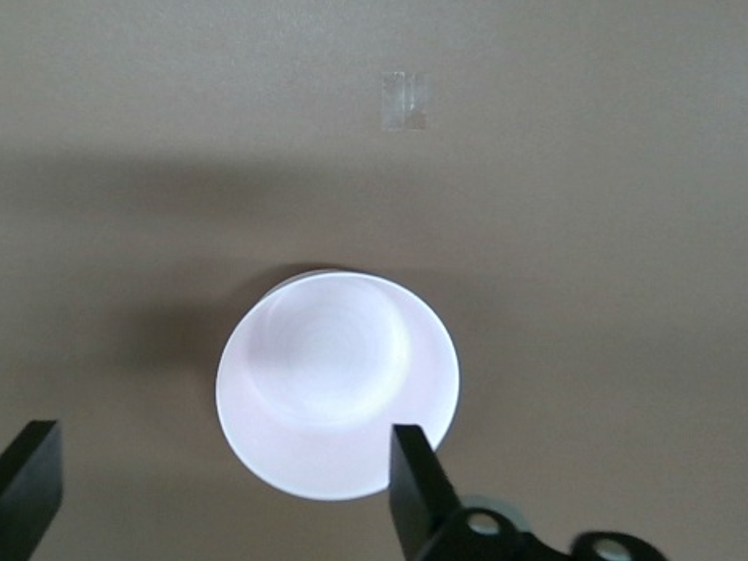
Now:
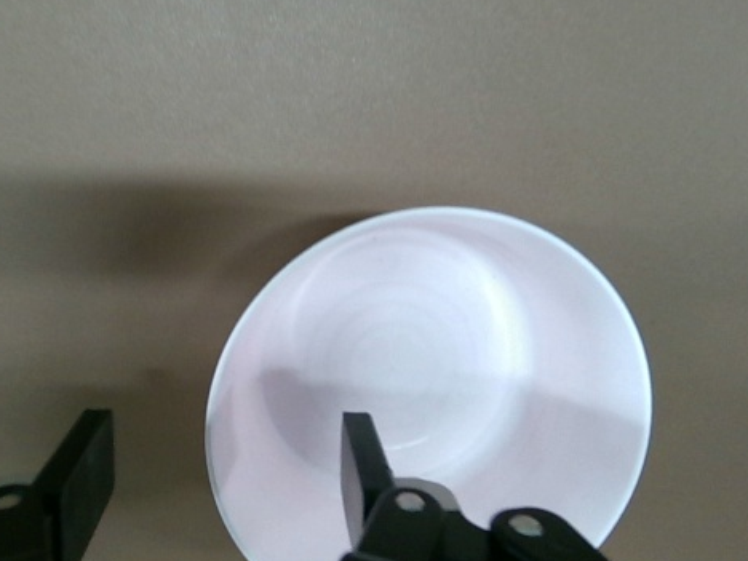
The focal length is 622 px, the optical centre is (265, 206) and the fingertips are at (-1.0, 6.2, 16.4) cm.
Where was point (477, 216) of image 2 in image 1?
[382, 281]
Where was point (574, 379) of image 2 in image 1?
[428, 371]
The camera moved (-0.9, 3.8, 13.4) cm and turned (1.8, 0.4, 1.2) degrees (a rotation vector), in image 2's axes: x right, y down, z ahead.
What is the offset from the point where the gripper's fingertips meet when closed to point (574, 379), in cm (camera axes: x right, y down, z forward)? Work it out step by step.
In image 1: (428, 371)
Lens distortion: small
With the camera's turn undone = (428, 371) rotated by (-1.8, -0.4, -1.2) degrees = (428, 388)
Parallax in x = 428 - 574 = -146 px
Pixels from centre = 428 - 265 = 163 px
Depth = (focal length * move right - pixels from centre * move ahead) / parallax = (622 * (-0.9) - 163 * 13.4) / (-146) = (-559.8 - 2184.2) / (-146) = -2744 / (-146) = 18.8 cm
Right of the camera = (x - centre x) * depth / focal length = (574 - 265) * 18.8 / 622 = 9.3 cm
Down from the camera = (y - centre y) * depth / focal length = (379 - 206) * 18.8 / 622 = 5.2 cm
Offset = (right, down, depth) - fingertips = (9.3, 5.2, 18.8) - (-1.0, 6.2, 16.4) = (10.3, -1.0, 2.4) cm
Between the fingers? no
